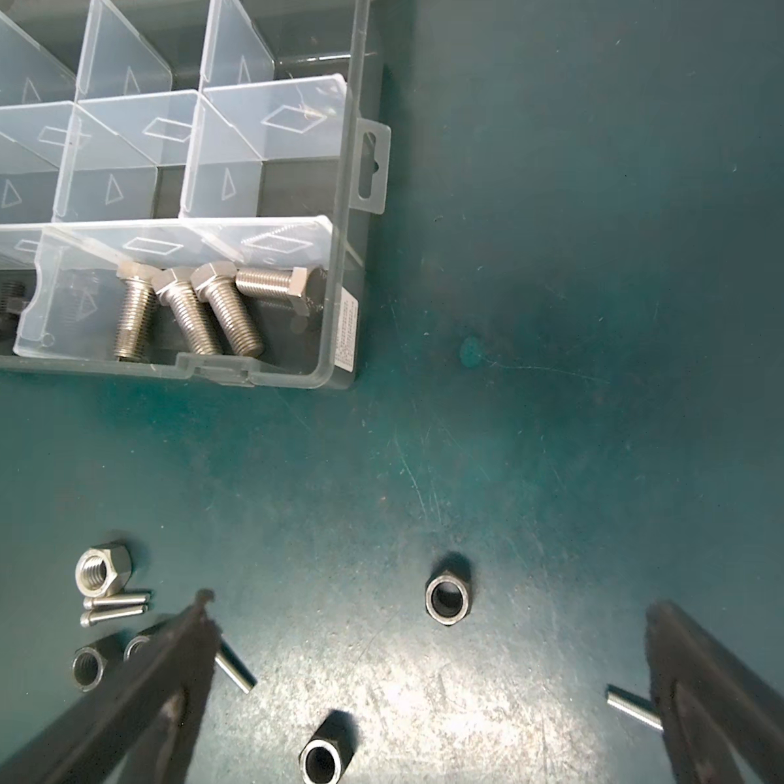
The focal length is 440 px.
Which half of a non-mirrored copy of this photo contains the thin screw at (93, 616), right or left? left
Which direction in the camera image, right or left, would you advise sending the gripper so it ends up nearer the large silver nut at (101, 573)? left
